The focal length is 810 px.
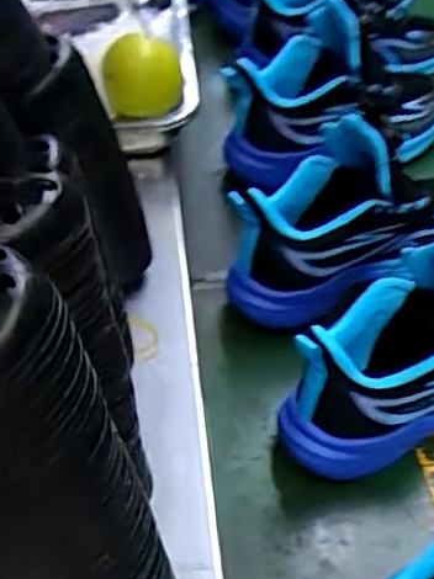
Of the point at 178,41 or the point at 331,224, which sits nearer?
the point at 331,224

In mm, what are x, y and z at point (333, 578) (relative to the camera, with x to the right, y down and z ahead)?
(77, 190, 510)

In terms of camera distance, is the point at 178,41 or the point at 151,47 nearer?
the point at 151,47

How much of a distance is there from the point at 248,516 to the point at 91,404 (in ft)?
0.816

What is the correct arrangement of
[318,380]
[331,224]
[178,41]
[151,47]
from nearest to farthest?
1. [318,380]
2. [331,224]
3. [151,47]
4. [178,41]

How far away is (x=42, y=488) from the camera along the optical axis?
307mm

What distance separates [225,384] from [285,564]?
0.175 meters

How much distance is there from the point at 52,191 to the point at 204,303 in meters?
0.353

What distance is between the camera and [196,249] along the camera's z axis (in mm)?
912

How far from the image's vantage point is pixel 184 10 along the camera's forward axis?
100.1 centimetres

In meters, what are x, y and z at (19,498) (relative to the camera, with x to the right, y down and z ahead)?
(-0.075, 0.079, 0.302)

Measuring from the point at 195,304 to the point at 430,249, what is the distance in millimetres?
257

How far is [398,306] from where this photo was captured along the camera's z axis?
57.3 cm

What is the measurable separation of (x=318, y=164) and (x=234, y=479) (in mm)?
276

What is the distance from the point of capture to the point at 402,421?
1.791 feet

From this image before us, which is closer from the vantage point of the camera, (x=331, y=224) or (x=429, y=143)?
(x=331, y=224)

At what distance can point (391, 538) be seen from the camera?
532 mm

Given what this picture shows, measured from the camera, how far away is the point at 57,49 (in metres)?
0.547

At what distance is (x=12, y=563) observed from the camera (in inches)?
12.66

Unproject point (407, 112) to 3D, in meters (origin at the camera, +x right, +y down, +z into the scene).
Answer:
(0.191, -0.174, 0.837)

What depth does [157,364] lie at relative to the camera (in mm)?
621

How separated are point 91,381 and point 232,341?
355 mm

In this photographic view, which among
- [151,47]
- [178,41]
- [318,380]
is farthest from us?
[178,41]
